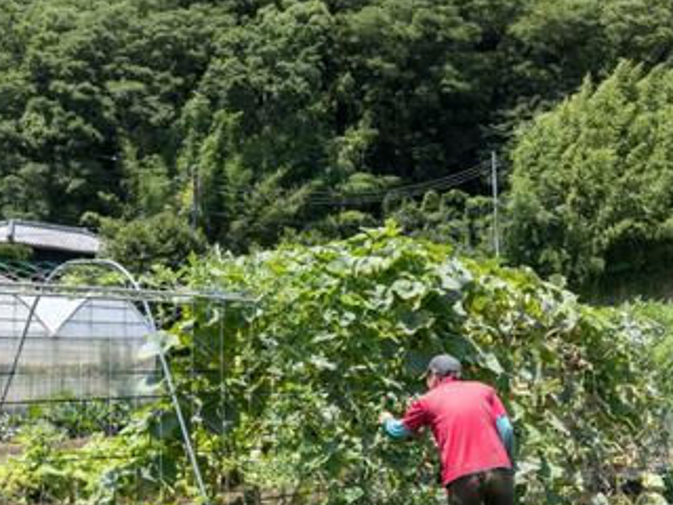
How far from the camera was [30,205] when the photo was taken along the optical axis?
1505 inches

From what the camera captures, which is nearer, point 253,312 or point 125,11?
point 253,312

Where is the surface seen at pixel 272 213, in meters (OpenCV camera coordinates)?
(-2.02, -1.24, 36.17)

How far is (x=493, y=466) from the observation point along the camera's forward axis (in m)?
5.08

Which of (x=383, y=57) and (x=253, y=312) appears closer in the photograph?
(x=253, y=312)

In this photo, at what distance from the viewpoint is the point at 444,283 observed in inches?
234

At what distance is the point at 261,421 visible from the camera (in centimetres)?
604

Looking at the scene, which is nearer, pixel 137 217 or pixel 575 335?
pixel 575 335

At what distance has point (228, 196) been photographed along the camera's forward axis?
37.3 metres

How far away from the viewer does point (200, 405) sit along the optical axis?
18.5ft

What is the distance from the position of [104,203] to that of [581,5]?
748 inches

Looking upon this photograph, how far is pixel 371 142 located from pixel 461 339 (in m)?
35.6

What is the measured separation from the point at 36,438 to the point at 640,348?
13.5 ft

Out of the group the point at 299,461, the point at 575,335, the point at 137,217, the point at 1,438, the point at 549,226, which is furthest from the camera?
the point at 137,217

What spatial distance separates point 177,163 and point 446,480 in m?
34.9

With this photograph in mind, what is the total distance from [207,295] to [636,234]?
26.2 metres

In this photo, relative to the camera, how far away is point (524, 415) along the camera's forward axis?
258 inches

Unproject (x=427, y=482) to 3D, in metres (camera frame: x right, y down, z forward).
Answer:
(0.50, 1.26, 6.05)

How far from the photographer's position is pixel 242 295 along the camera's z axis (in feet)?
18.6

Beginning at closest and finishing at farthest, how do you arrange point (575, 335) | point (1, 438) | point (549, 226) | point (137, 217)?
point (575, 335) < point (1, 438) < point (549, 226) < point (137, 217)

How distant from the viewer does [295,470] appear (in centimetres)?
574

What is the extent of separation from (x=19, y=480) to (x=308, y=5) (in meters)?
36.6

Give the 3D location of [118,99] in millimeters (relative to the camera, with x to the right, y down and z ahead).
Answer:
(-7559, -5318, 40263)
